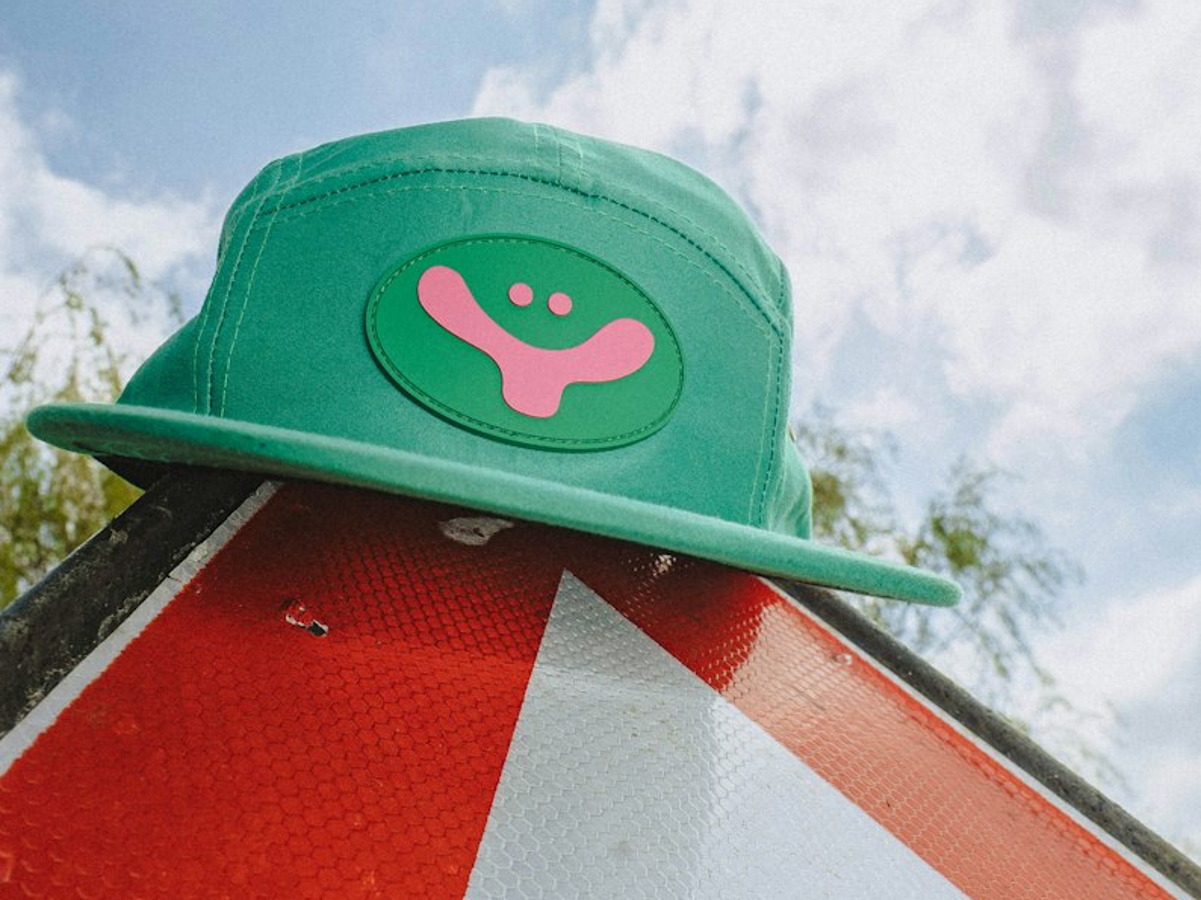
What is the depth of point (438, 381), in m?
0.26
